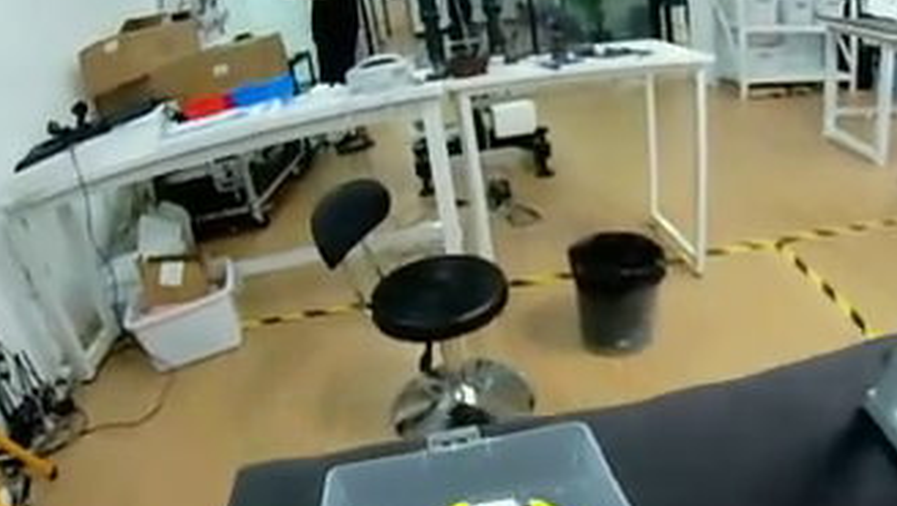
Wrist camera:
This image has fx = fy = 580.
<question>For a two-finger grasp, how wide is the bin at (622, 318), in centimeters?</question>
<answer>20.3</answer>
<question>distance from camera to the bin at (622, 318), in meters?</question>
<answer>1.534</answer>
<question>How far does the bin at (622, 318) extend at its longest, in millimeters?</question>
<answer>330</answer>
